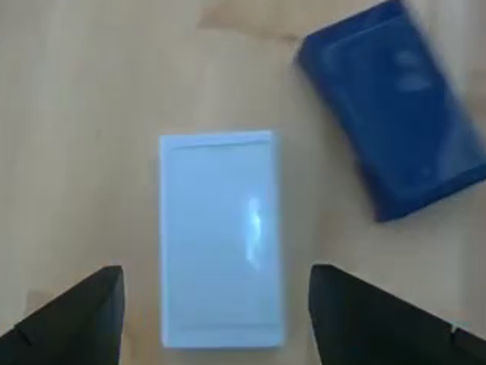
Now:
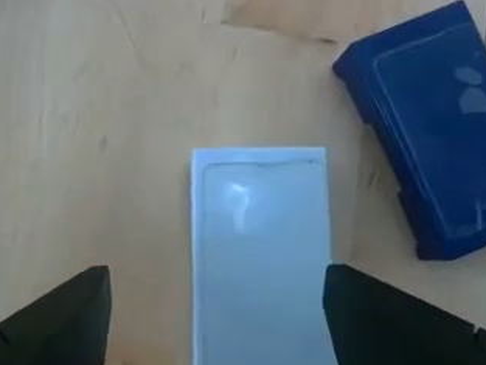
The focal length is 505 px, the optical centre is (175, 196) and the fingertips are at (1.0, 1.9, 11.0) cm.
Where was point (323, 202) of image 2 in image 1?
[270, 175]
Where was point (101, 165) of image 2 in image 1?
[92, 153]
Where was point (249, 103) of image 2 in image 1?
[220, 94]
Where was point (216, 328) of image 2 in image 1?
[182, 286]
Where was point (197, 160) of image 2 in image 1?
[165, 145]
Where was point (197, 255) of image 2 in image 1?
[165, 224]
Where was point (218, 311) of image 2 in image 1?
[184, 271]
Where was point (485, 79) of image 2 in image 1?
[421, 63]
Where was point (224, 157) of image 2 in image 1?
[187, 142]
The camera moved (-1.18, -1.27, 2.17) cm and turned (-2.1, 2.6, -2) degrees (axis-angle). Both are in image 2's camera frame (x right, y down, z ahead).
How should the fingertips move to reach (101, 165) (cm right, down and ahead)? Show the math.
Same point in image 1: (92, 153)
Lens distortion: small
Corrected for the turn = (92, 153) rotated by (2.1, -2.6, 2) degrees = (70, 131)
Shift in y = 131 - 165 = -34 px
Pixels from centre = 131 - 196 = -65 px
Depth = (focal length · move down - pixels from centre · move ahead) / shift = (505 · (-1.27) - (-65) · 2.17) / (-34) = (-641.35 - (-141.05)) / (-34) = -500.3 / (-34) = 14.7 cm
Right of the camera = (x - centre x) · depth / focal length = (101 - 175) · 14.7 / 505 = -2.2 cm
Down from the camera = (y - centre y) · depth / focal length = (165 - 196) · 14.7 / 505 = -0.9 cm
From the fingertips = (right, down, depth) - fingertips = (-2.2, -0.9, 14.7) - (1.0, 1.9, 11.0) = (-3.2, -2.8, 3.7) cm
Between the fingers? no
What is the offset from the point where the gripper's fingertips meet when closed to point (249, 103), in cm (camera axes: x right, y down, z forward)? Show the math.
Same point in image 1: (220, 94)
Lens distortion: small
Corrected for the turn = (220, 94) rotated by (2.1, -2.6, 2) degrees = (201, 76)
Shift in x = 201 - 249 = -48 px
Pixels from centre = 201 - 175 = 26 px
Depth = (focal length · move right - pixels from centre · move ahead) / shift = (505 · (-1.18) - 26 · 2.17) / (-48) = (-595.9 - 56.42) / (-48) = -652.32 / (-48) = 13.6 cm
Right of the camera = (x - centre x) · depth / focal length = (249 - 175) · 13.6 / 505 = 2.0 cm
Down from the camera = (y - centre y) · depth / focal length = (103 - 196) · 13.6 / 505 = -2.5 cm
From the fingertips = (right, down, depth) - fingertips = (2.0, -2.5, 13.6) - (1.0, 1.9, 11.0) = (1.0, -4.4, 2.6) cm
Between the fingers? no
